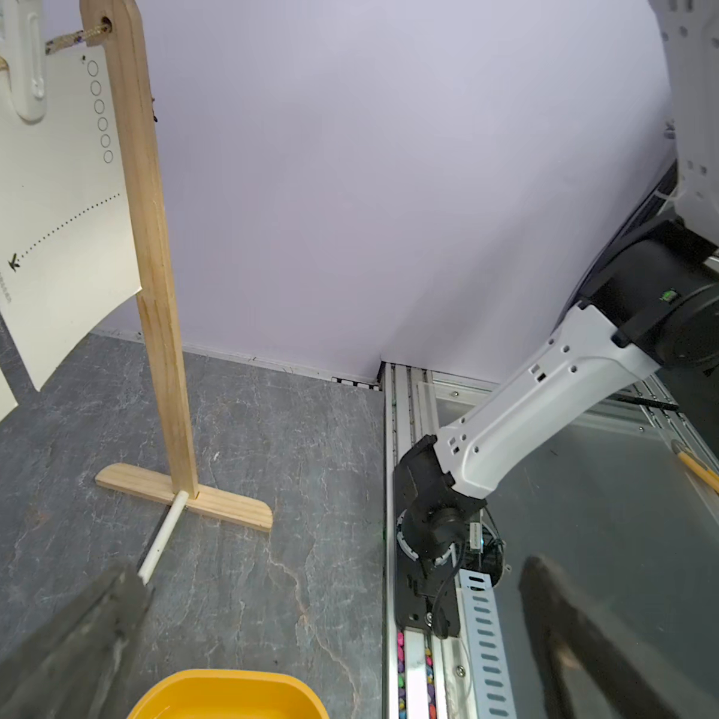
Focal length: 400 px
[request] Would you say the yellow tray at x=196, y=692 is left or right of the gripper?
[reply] left
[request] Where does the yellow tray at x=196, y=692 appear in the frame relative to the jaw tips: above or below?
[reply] below
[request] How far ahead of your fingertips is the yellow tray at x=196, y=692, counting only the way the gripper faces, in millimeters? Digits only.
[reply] 119
